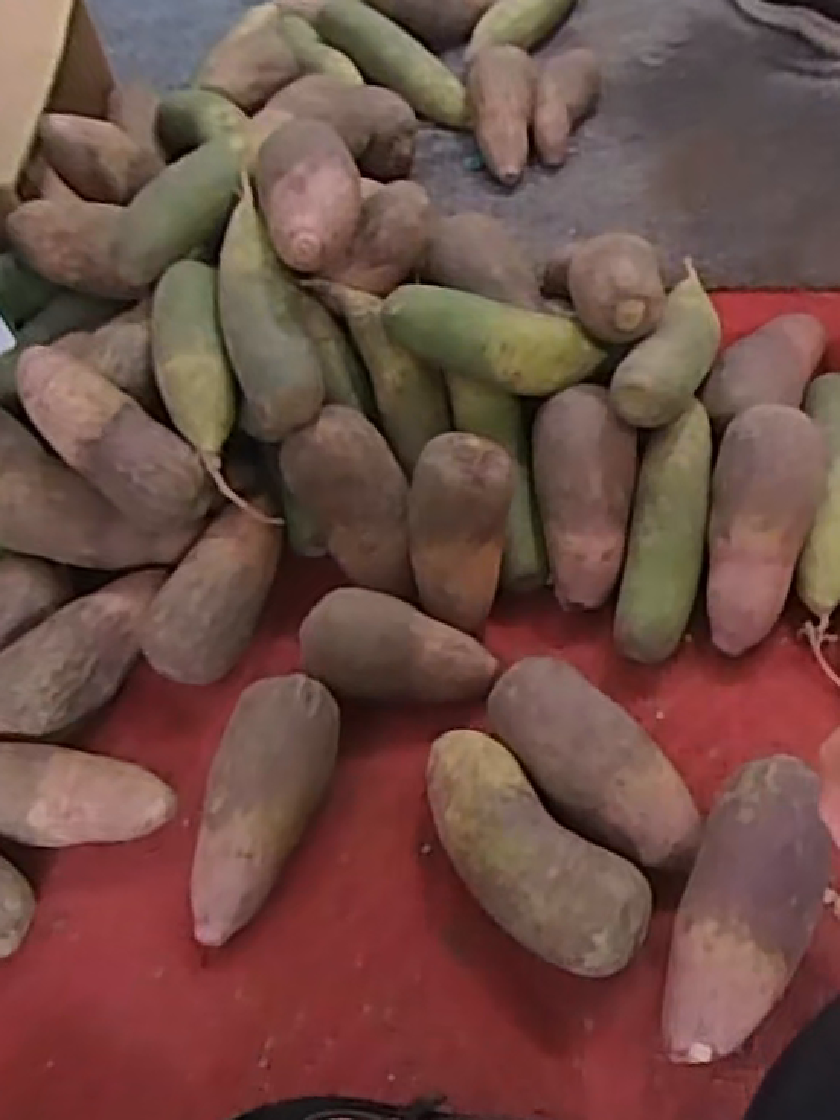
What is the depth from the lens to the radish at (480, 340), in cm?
74.2
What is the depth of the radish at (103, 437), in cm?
71.8
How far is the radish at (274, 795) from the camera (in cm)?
65.8
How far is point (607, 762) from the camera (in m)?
0.62
